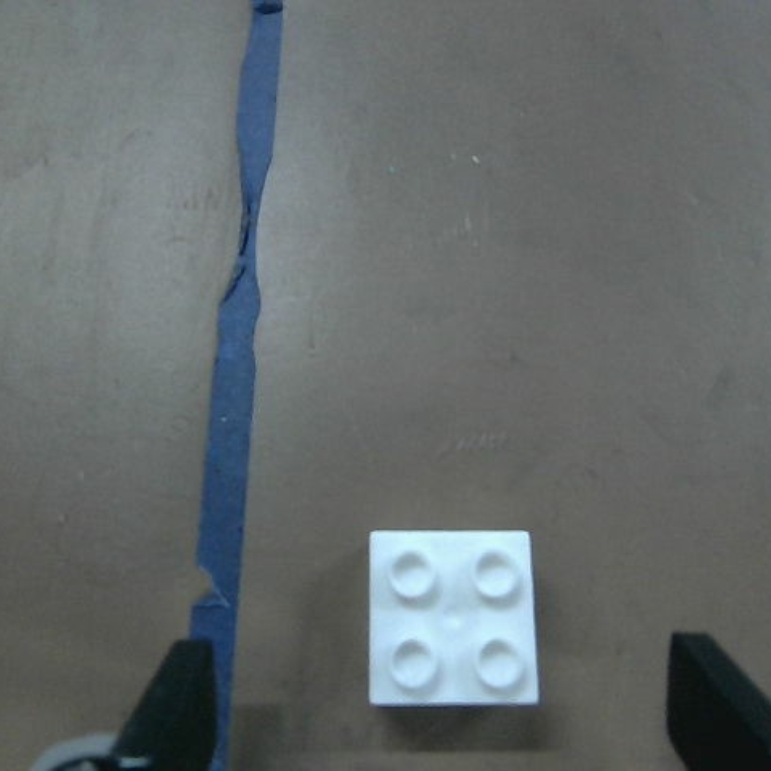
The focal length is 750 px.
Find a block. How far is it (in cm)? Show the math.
Position in the image: (452, 627)
Endpoints: (453, 530), (453, 704)
Apparent size = 704 - 530 = 174 px
Real size ≈ 3.2 cm
Distance = focal length · real size / apparent size = 750 · 3.2 / 174 = 13.8 cm
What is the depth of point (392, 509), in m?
0.167
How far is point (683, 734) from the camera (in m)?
0.140
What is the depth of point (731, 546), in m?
0.165
